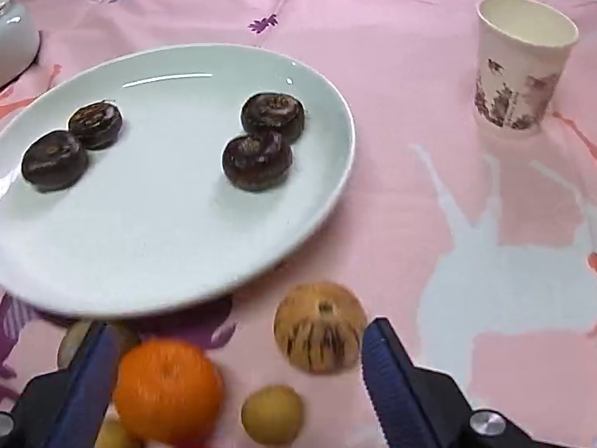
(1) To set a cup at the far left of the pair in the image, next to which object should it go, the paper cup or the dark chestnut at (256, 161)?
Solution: the dark chestnut
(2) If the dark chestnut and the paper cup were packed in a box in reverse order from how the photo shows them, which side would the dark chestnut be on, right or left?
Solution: right
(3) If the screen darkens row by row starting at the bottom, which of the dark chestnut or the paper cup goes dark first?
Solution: the dark chestnut
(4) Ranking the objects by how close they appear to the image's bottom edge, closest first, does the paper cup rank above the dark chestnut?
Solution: no
